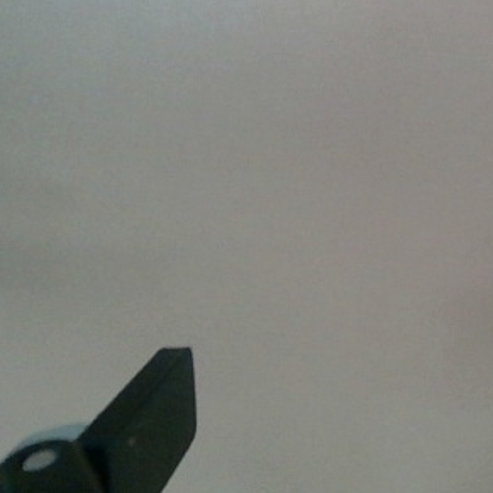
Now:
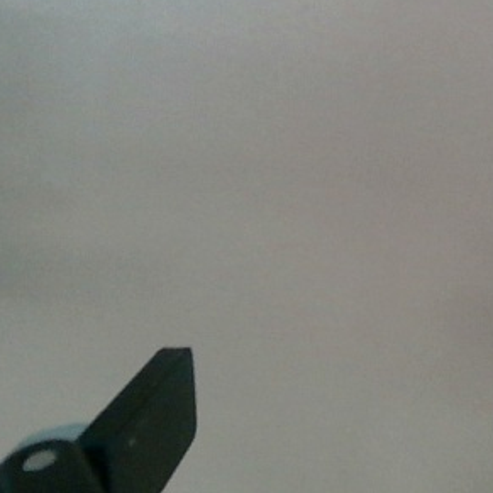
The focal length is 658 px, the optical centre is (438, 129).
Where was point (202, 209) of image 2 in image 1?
[201, 205]
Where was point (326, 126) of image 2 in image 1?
[325, 122]
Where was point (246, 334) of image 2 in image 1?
[245, 331]
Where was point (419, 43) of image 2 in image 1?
[419, 38]
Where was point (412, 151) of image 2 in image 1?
[412, 147]
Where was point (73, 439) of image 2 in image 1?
on the gripper
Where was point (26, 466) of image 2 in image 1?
on the gripper
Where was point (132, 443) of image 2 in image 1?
on the gripper
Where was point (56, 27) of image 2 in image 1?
[55, 23]
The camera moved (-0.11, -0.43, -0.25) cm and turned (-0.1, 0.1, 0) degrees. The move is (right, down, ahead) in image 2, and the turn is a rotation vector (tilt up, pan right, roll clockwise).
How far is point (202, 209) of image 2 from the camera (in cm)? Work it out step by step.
In image 1: (201, 205)
Lens distortion: small
Corrected for the turn = (201, 205) rotated by (0.1, -0.1, 0) degrees = (200, 204)
Disparity in y = 204 − 209 = -5 px, too small to triangulate
Depth ≈ 57.4 cm
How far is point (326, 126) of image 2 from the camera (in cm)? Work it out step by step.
In image 1: (325, 122)
Lens distortion: small
Corrected for the turn = (325, 122) rotated by (0.1, -0.1, 0) degrees = (324, 121)
Disparity in y = 121 − 126 = -5 px, too small to triangulate
Depth ≈ 56.9 cm
